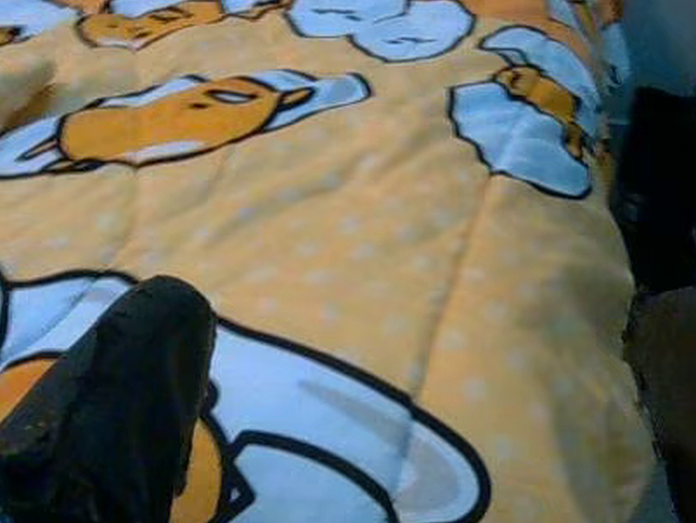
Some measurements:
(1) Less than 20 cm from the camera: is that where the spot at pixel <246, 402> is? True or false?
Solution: false
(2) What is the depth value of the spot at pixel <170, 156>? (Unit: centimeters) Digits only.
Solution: 41.4
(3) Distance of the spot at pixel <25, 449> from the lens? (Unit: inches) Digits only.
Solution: 2.5
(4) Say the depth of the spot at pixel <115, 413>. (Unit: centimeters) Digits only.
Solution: 7.1
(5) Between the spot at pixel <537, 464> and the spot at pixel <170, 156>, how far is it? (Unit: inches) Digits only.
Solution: 10.4
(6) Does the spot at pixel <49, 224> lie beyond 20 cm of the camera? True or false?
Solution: true
